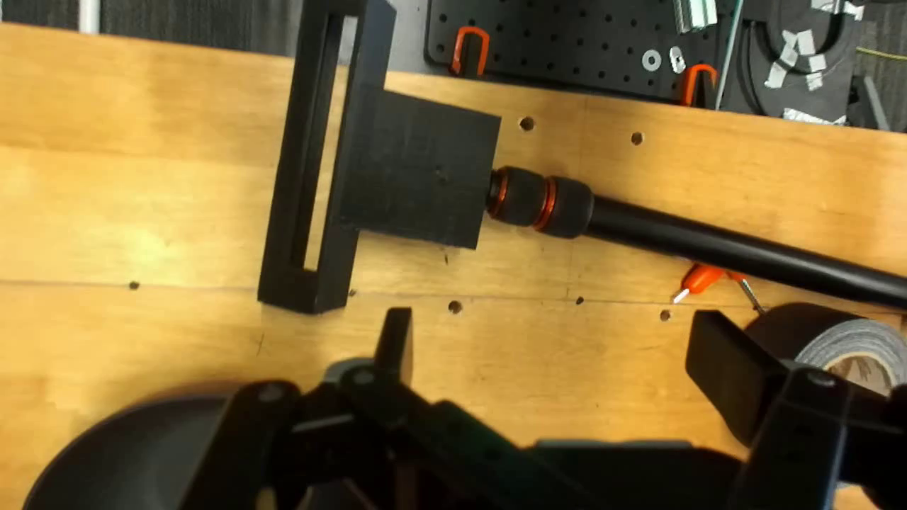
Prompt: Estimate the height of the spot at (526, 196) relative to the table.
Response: 49 mm

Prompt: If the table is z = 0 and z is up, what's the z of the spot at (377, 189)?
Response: 43 mm

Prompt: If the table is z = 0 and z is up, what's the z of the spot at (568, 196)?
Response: 50 mm

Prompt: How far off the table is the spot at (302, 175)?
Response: 33 mm

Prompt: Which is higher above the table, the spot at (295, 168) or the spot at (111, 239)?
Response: The spot at (295, 168)

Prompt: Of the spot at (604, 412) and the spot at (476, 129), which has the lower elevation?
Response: The spot at (604, 412)

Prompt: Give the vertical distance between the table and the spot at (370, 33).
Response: 43 mm

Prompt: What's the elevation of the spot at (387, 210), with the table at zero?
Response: 43 mm

